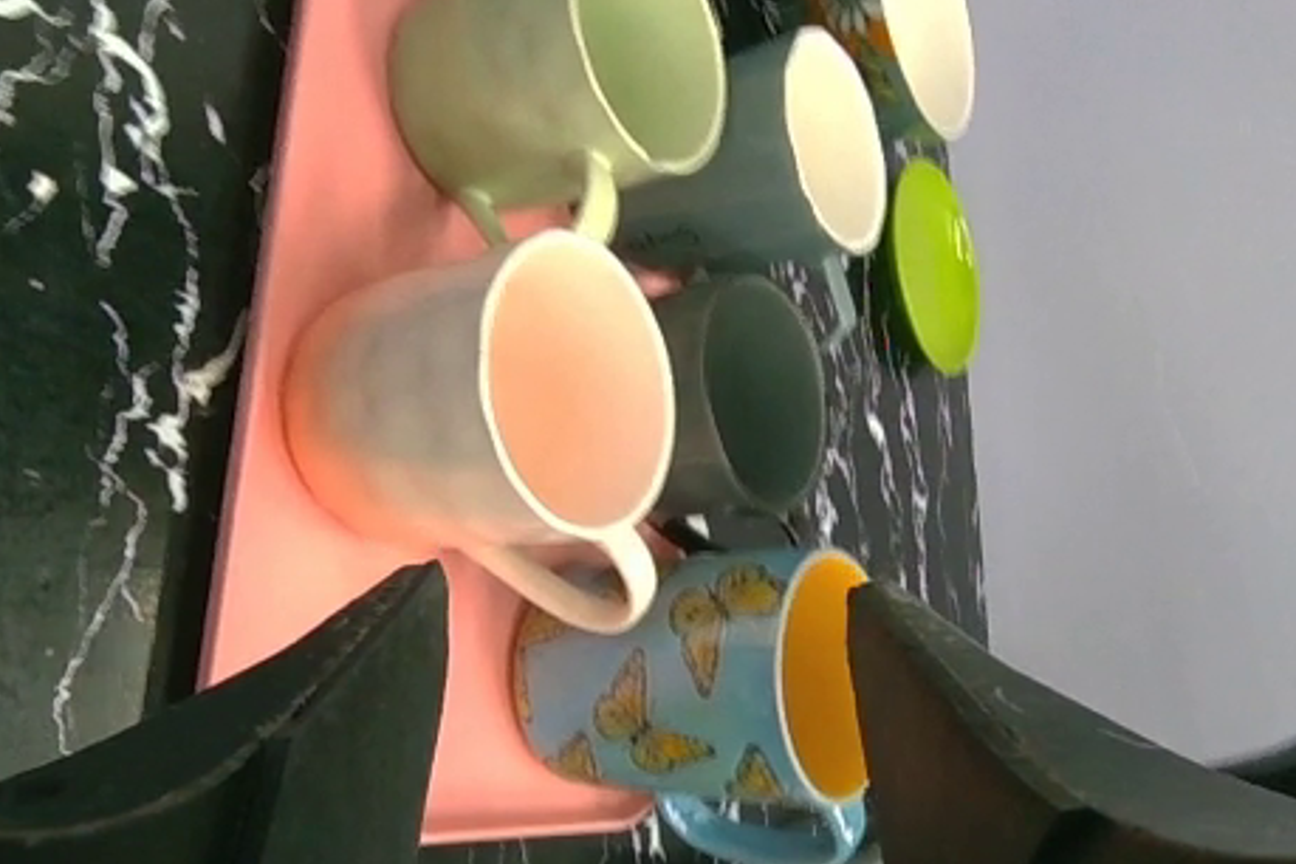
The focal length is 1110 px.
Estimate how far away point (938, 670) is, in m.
0.105
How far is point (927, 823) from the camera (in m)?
0.107
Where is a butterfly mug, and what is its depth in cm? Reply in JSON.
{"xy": [693, 710], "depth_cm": 35.2}
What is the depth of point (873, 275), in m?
0.721
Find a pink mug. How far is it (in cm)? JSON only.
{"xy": [470, 399], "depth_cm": 28.2}
